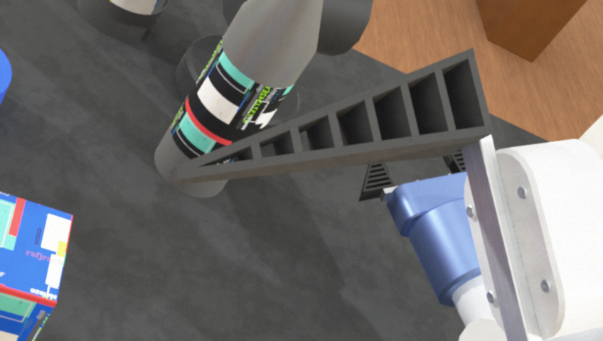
Along the viewing direction, how far away is the spot at [315, 244]?
[A] 91.6 cm
[B] 55.7 cm
[C] 150.6 cm

[A]

Along the viewing direction, how far away is the spot at [468, 297]?
[A] 51.1 cm
[B] 77.5 cm
[C] 33.7 cm
[D] 22.2 cm

[B]

Along the viewing direction, how far away is the spot at [334, 305]?
[A] 184.3 cm
[B] 86.8 cm
[C] 391.1 cm
[D] 40.9 cm

[B]

